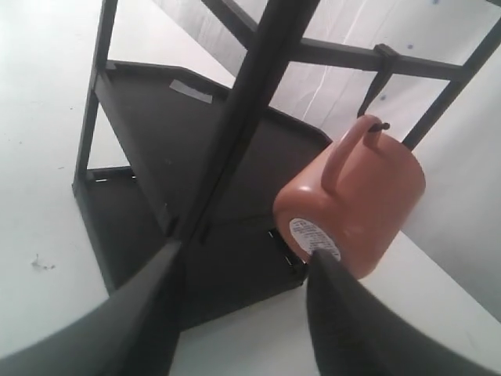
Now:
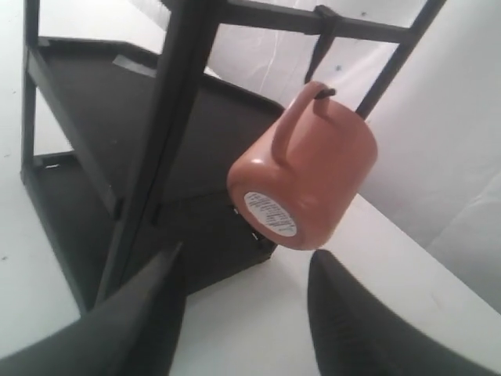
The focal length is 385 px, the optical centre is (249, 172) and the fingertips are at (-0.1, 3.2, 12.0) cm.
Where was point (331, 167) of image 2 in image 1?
[379, 199]
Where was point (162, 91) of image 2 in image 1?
[228, 119]
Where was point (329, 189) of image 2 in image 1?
[375, 220]
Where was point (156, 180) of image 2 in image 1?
[211, 201]
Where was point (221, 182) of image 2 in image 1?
[266, 207]
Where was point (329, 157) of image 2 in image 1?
[377, 189]
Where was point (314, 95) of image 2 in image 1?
[367, 128]
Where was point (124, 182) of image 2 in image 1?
[180, 201]
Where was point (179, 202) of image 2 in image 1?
[228, 223]
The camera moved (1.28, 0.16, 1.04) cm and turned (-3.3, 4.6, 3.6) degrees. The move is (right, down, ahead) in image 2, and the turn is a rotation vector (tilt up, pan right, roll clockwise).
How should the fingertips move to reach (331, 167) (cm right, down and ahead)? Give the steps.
Match in image 1: (379, 199)
Lens distortion: small
Corrected for the turn = (379, 199) rotated by (3.3, -4.6, -3.6) degrees = (346, 169)
Parallax in x = 346 - 331 = 15 px
Pixels from centre = 346 - 249 = 97 px
Depth = (focal length × move right - pixels from centre × move ahead) / parallax = (385 × 1.28 - 97 × 1.04) / 15 = (492.8 - 100.88) / 15 = 391.92 / 15 = 26.1 cm
Right of the camera = (x - centre x) × depth / focal length = (331 - 249) × 26.1 / 385 = 5.6 cm
Down from the camera = (y - centre y) × depth / focal length = (167 - 172) × 26.1 / 385 = -0.3 cm
From the fingertips = (right, down, depth) - fingertips = (5.6, -0.3, 26.1) - (-0.1, 3.2, 12.0) = (5.7, -3.5, 14.1) cm
Would closing now pinch that exact spot? no
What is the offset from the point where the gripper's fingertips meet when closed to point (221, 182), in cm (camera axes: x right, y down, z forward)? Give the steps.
Match in image 1: (266, 207)
Lens distortion: small
Corrected for the turn = (266, 207) rotated by (3.3, -4.6, -3.6) degrees = (237, 185)
Parallax in x = 237 - 221 = 16 px
Pixels from centre = 237 - 249 = -12 px
Depth = (focal length × move right - pixels from centre × move ahead) / parallax = (385 × 1.28 - (-12) × 1.04) / 16 = (492.8 - (-12.48)) / 16 = 505.28 / 16 = 31.6 cm
Right of the camera = (x - centre x) × depth / focal length = (221 - 249) × 31.6 / 385 = -2.3 cm
Down from the camera = (y - centre y) × depth / focal length = (182 - 172) × 31.6 / 385 = 0.8 cm
From the fingertips = (right, down, depth) - fingertips = (-2.3, 0.8, 31.6) - (-0.1, 3.2, 12.0) = (-2.2, -2.4, 19.6) cm
Would closing now pinch that exact spot? no
